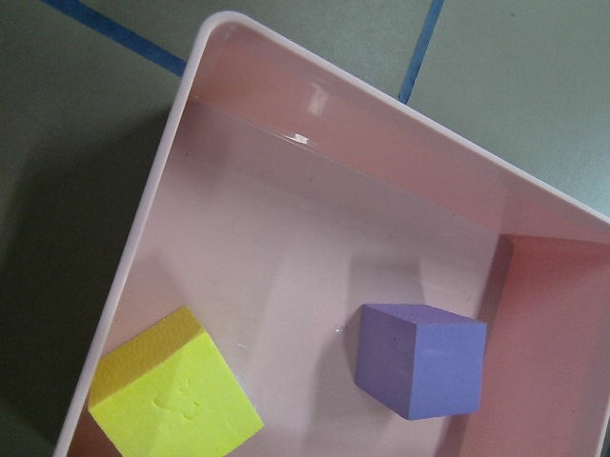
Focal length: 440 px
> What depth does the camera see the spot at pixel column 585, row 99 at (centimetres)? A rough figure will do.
43
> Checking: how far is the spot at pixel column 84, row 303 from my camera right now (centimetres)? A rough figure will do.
25
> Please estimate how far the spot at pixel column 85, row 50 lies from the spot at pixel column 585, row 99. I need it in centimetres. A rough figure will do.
43
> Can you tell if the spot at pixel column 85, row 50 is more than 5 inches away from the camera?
yes
